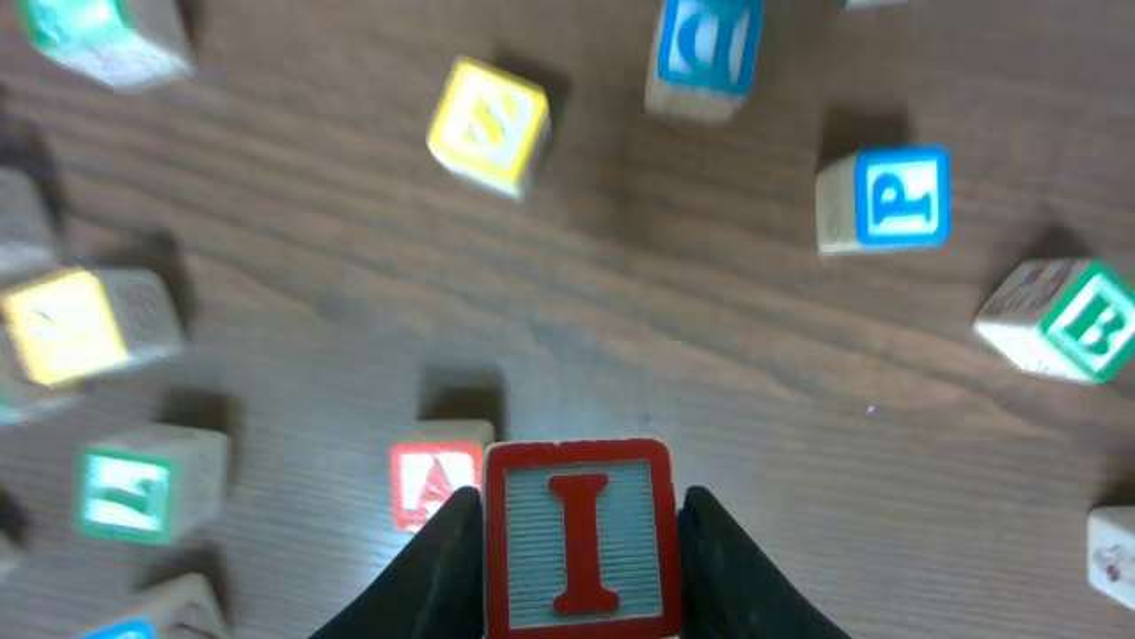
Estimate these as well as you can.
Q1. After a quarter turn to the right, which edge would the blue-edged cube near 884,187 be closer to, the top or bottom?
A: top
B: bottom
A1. B

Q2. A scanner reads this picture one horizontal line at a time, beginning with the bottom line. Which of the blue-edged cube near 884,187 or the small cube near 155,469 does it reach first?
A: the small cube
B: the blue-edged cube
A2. A

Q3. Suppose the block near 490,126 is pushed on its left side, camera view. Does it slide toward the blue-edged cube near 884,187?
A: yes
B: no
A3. A

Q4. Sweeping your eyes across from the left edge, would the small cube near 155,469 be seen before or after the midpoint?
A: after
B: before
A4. B

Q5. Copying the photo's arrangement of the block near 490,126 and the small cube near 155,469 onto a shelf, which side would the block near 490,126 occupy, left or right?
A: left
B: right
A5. B

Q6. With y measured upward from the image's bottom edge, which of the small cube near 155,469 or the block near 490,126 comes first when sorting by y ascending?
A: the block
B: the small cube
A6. B

